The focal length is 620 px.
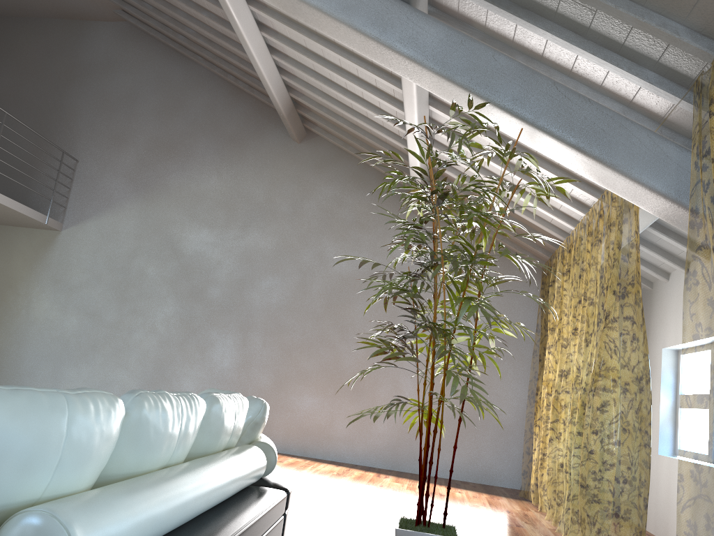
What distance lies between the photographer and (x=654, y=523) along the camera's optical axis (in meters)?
5.38

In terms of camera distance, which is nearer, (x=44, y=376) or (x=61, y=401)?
(x=61, y=401)

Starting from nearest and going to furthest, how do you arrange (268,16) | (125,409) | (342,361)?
(125,409)
(268,16)
(342,361)

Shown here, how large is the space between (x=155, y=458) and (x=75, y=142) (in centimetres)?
874

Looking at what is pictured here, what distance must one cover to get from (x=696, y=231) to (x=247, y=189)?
628cm

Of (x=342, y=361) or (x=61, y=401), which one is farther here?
(x=342, y=361)

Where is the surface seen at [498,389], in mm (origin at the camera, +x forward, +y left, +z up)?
(7534, -1720, -1474)

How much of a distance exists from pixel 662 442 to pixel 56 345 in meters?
7.34

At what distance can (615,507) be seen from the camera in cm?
1123

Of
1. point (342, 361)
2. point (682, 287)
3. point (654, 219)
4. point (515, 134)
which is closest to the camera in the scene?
point (515, 134)

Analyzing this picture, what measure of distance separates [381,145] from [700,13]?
4.50 metres

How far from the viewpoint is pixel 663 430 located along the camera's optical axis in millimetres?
5488

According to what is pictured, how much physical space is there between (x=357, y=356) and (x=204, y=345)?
2.02 meters

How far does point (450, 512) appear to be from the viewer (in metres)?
5.08

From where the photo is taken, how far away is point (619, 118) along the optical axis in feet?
11.2

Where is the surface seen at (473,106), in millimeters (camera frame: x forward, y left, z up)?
(3710, -701, 969)

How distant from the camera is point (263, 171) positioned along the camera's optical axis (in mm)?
8504

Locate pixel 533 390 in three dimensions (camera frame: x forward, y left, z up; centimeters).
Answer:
(1705, -485, -337)

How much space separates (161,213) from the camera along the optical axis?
28.1 ft

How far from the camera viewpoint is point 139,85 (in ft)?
29.6

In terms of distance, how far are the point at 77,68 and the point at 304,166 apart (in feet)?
12.7

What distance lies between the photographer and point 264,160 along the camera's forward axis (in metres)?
8.54
